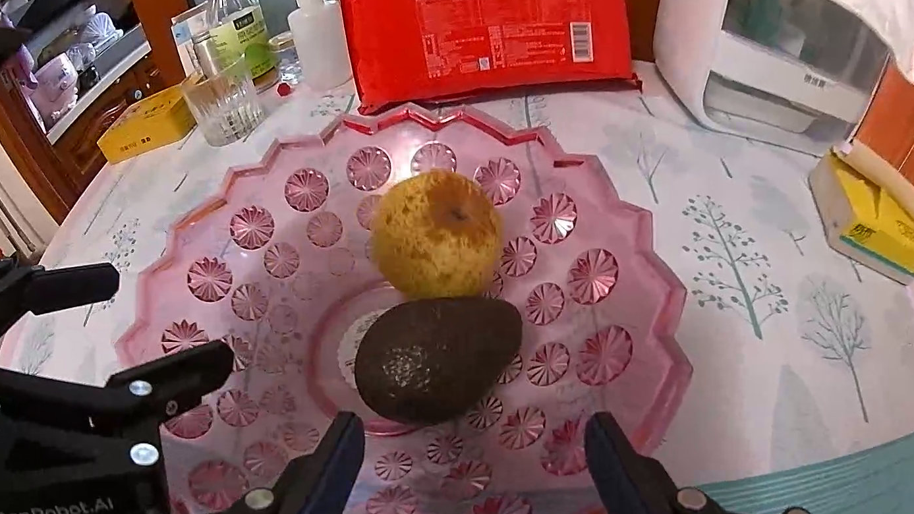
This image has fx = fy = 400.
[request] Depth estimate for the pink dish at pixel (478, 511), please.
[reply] It's roughly 5.6 inches from the lens.
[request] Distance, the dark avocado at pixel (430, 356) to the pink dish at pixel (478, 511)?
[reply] 2.6 inches or so.
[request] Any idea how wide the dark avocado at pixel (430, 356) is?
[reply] Around 2.8 inches, I'd say.
